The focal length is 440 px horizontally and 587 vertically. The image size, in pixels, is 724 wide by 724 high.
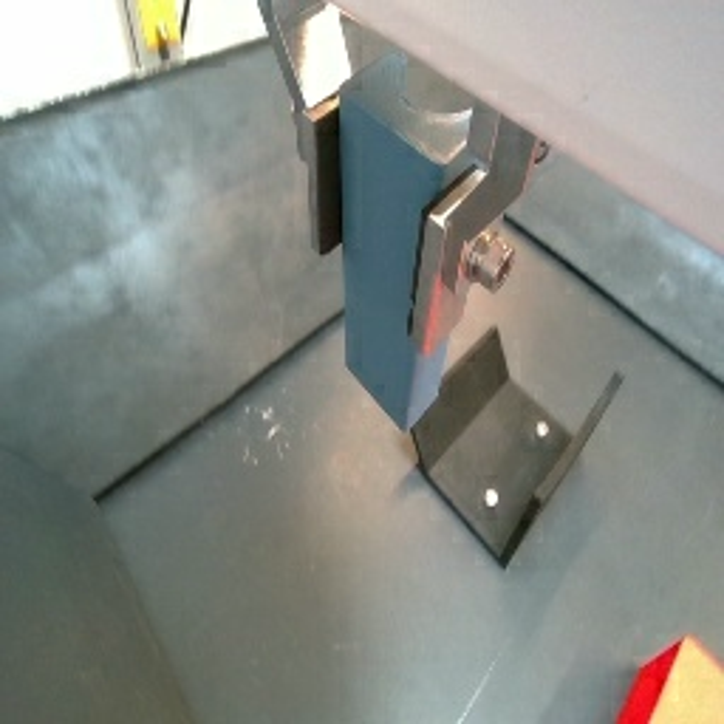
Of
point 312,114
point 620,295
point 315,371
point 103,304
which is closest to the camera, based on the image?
point 312,114

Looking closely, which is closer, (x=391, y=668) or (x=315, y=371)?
(x=391, y=668)

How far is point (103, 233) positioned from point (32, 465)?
0.134 meters

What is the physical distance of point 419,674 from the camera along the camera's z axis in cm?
28.5

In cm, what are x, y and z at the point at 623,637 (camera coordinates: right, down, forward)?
(18.8, 14.2, 30.5)

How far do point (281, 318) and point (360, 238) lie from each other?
10.27 inches

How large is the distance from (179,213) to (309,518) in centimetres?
21.3

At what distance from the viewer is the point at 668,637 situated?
12.08 inches

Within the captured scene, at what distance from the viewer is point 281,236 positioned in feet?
1.336

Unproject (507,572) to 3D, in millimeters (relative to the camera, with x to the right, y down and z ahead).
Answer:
(113, 114, 324)

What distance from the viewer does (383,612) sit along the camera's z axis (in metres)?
0.303

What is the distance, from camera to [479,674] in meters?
0.287

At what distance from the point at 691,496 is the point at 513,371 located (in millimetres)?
162

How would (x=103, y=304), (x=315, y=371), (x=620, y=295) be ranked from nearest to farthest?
(x=103, y=304) < (x=315, y=371) < (x=620, y=295)

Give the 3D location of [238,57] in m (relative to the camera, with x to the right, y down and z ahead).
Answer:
(-0.103, -0.207, 0.395)

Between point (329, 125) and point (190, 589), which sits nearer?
point (329, 125)

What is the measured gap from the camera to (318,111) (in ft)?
0.411

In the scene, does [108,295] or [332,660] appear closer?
[332,660]

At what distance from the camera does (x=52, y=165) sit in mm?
317

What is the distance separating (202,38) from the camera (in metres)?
0.444

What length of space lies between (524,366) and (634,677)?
20.9cm

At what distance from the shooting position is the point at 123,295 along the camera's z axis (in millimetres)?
338

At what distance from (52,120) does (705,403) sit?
591mm
